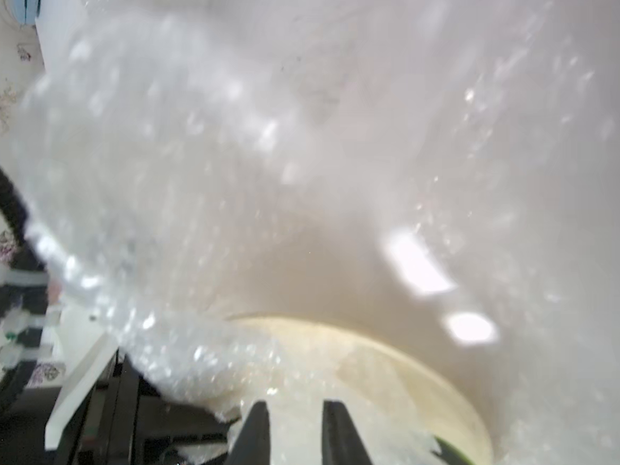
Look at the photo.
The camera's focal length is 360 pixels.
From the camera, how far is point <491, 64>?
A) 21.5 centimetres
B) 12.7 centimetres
B
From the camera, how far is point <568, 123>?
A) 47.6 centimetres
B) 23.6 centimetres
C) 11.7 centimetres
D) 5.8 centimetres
C
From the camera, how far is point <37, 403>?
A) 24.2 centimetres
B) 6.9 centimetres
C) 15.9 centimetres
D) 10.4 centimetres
C
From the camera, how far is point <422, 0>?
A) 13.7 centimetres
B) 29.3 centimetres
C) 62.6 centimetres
A
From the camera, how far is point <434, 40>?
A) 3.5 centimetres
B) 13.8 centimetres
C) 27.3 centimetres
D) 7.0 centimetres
B
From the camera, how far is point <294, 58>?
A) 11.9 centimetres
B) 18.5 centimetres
B
